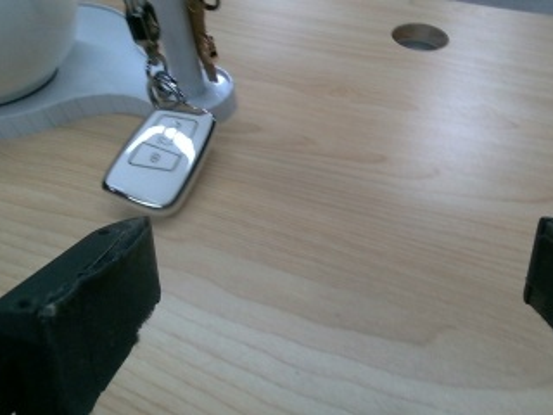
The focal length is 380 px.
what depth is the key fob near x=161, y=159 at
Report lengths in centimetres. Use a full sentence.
Along the camera's viewing axis, the key fob near x=161, y=159 is 20.3 centimetres out.
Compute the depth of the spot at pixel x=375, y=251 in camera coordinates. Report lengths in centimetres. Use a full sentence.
From the lens, the spot at pixel x=375, y=251 is about 18.7 centimetres away.
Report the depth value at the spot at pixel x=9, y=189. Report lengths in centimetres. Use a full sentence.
The distance from the camera to the spot at pixel x=9, y=189 is 22.9 centimetres.
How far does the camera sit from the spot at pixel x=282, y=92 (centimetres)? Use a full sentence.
The spot at pixel x=282, y=92 has a depth from the camera of 27.6 centimetres.
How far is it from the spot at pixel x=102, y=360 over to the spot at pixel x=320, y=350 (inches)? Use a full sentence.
The direct distance between the spot at pixel x=102, y=360 and the spot at pixel x=320, y=350 works out to 4.2 inches.
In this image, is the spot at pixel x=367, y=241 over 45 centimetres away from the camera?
no
